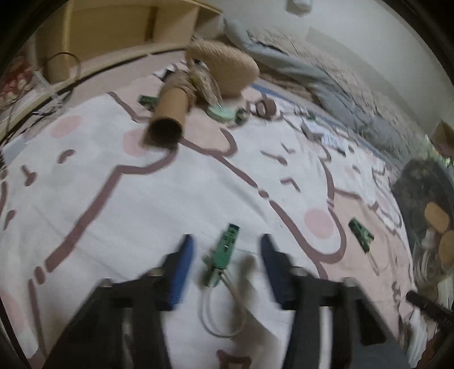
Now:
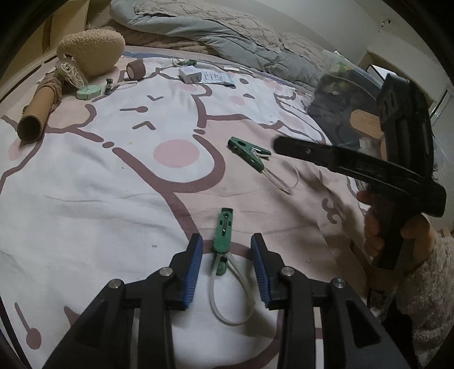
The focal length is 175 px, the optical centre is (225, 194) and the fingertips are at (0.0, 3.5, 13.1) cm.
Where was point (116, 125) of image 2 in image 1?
[263, 170]
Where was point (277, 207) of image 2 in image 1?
[370, 283]
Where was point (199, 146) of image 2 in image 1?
[332, 220]
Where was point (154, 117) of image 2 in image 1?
[294, 175]
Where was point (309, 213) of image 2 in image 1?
[385, 291]
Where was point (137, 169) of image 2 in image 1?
[294, 232]
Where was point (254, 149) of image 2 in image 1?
[365, 232]
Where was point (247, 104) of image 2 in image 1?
[356, 179]
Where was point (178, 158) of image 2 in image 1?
[321, 230]
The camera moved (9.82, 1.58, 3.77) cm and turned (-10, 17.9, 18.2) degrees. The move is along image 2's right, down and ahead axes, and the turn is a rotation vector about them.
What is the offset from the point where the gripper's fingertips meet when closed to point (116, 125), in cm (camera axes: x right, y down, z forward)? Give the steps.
Match in image 1: (263, 170)
Lens distortion: too large to triangulate
Depth ≈ 16.9 cm
Right of the camera ≈ -13.3 cm
Down from the camera ≈ -8.4 cm
Offset = (right, down, depth) - fingertips = (-13.3, -8.4, 16.9) - (0.0, 3.5, 13.1) = (-13.3, -11.9, 3.8) cm
Is that point where the fingertips would close? no
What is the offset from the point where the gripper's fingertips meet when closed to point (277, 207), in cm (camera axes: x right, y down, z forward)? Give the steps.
Match in image 1: (370, 283)
Lens distortion: too large to triangulate
Depth ≈ 16.5 cm
Right of the camera ≈ 5.1 cm
Down from the camera ≈ 1.2 cm
Offset = (right, down, depth) - fingertips = (5.1, 1.2, 16.5) - (0.0, 3.5, 13.1) = (5.1, -2.3, 3.4) cm
Is that point where the fingertips would close? no
